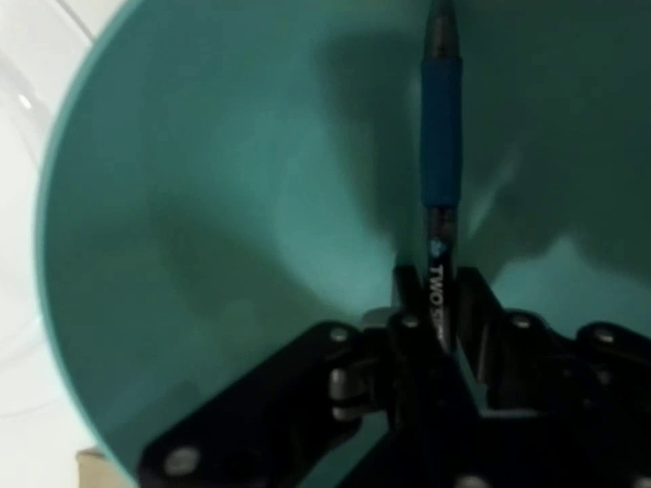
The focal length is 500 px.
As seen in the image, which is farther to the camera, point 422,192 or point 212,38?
point 422,192

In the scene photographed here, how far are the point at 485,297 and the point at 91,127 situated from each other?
0.109m

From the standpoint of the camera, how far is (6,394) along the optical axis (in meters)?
0.200

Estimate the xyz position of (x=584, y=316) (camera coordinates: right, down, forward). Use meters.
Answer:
(0.085, 0.024, 0.160)

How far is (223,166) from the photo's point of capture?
0.142 m

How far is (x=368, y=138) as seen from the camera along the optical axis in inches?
6.11

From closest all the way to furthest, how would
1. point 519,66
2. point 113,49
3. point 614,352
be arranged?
point 113,49
point 614,352
point 519,66

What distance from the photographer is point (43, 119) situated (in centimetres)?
16.3

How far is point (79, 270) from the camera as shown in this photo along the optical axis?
11.0 centimetres

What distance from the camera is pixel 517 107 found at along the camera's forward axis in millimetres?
146

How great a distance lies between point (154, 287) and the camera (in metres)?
0.132

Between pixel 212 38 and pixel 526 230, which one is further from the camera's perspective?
pixel 526 230

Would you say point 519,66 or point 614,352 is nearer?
point 614,352

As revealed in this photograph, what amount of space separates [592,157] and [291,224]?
95mm

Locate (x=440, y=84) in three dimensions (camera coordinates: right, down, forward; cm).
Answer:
(3.0, -4.2, 12.9)

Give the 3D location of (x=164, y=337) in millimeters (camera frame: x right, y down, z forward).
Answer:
(-43, 25, 136)

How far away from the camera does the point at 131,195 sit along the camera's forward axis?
0.382ft

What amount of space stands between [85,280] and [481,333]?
10.2 cm

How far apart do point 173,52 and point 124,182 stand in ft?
0.101

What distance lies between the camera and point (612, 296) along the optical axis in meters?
0.153

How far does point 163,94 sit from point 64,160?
0.081 feet

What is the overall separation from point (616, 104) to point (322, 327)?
10.0cm

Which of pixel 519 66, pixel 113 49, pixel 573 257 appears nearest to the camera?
pixel 113 49
